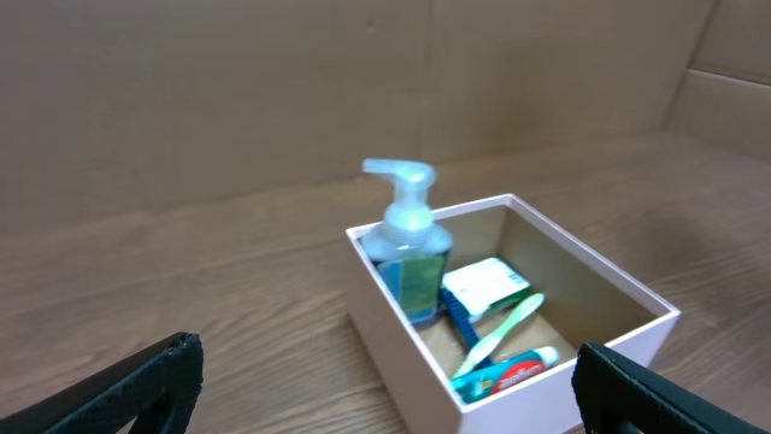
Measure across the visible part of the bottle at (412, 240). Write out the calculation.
True size ≈ 7.9 cm
Edges: (361, 240), (452, 241)
Size in the image = √((452 - 361)² + (241 - 240)²) = 91 px
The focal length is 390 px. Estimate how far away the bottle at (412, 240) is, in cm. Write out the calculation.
Distance from the camera = focal length · true size / size in the image = 390 · 7.9 / 91 = 33.9 cm
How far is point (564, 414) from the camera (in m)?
0.278
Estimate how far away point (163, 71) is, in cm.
47.2
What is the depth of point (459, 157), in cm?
73.2
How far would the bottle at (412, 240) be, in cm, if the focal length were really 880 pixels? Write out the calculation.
Distance from the camera = focal length · true size / size in the image = 880 · 7.9 / 91 = 76.4 cm
